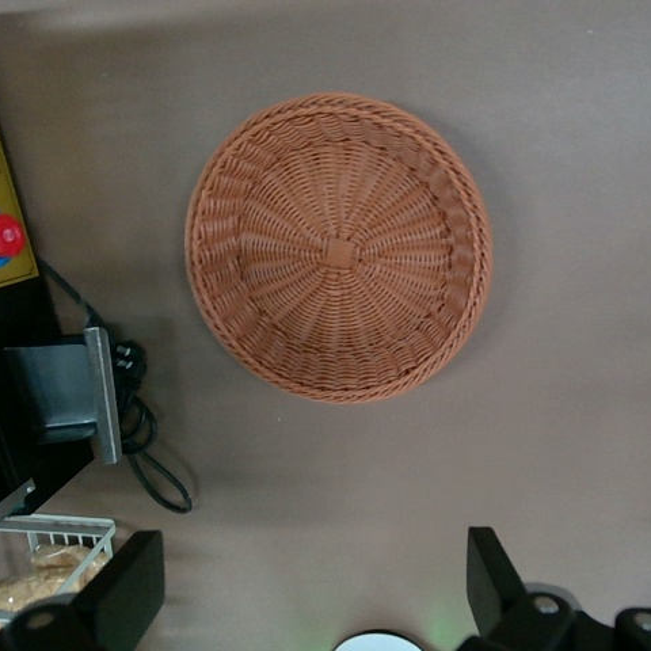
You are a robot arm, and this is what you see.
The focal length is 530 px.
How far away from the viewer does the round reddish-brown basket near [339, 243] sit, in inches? 20.9
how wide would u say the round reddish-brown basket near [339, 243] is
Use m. 0.287
